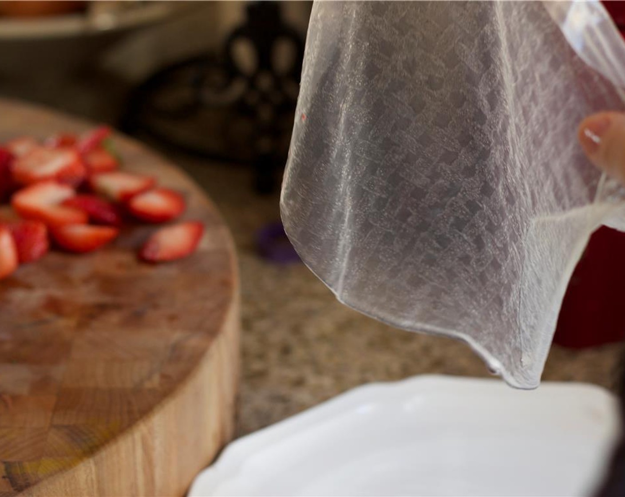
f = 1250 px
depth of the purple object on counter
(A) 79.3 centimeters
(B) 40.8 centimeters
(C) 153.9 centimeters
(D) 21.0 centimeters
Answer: (A) 79.3 centimeters
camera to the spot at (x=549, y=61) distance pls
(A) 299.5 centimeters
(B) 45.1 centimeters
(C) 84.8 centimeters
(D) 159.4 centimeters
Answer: (B) 45.1 centimeters
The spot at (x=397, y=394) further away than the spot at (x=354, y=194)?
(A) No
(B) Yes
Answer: (B) Yes
